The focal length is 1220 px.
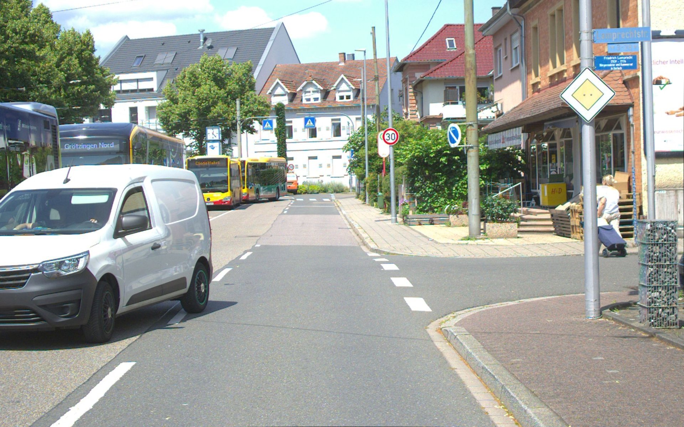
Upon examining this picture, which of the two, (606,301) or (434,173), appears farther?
(434,173)

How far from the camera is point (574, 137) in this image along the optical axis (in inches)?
1367

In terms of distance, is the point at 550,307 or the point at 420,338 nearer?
the point at 420,338

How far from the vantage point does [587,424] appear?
7281 millimetres

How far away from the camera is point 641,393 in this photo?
8.29 m

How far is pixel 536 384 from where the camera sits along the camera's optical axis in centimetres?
881

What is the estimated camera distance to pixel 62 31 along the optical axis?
76653mm

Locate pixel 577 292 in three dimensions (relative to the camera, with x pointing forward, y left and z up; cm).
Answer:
(1776, -346, -121)

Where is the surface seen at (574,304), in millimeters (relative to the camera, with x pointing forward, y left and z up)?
(15307, -2944, -1183)

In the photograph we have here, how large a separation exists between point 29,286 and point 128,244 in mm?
1159

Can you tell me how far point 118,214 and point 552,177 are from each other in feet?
88.6

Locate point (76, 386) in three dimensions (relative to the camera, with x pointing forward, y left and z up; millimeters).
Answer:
(9484, 2046, -1372)

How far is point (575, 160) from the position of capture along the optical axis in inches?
1356

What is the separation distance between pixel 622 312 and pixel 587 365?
147 inches

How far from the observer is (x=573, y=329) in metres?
12.1

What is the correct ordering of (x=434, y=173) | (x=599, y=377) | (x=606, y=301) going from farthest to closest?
(x=434, y=173) → (x=606, y=301) → (x=599, y=377)

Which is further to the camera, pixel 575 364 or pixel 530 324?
pixel 530 324

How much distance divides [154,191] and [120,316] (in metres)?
1.94

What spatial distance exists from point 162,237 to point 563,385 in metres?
5.85

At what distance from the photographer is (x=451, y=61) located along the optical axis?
7783cm

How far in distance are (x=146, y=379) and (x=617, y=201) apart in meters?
16.0

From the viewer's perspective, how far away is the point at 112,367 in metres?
10.4

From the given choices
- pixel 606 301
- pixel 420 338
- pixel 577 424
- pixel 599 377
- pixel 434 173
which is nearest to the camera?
pixel 577 424
